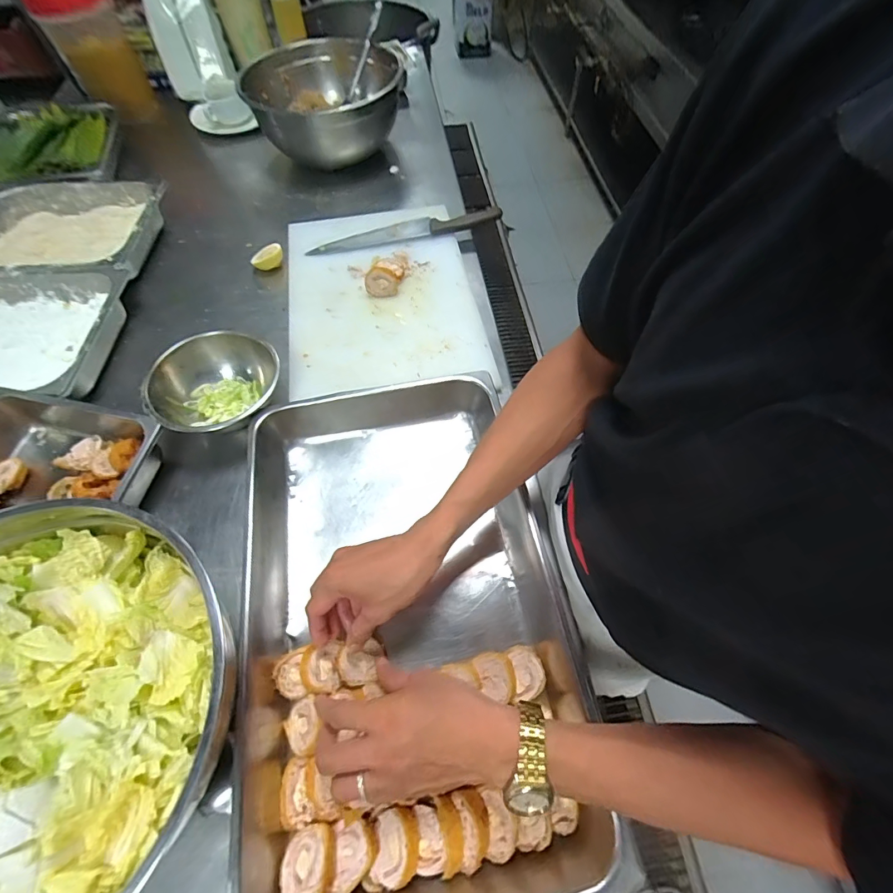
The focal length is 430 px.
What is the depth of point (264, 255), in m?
0.758
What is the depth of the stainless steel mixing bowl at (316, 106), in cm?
92.3
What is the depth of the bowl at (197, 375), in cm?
59.8
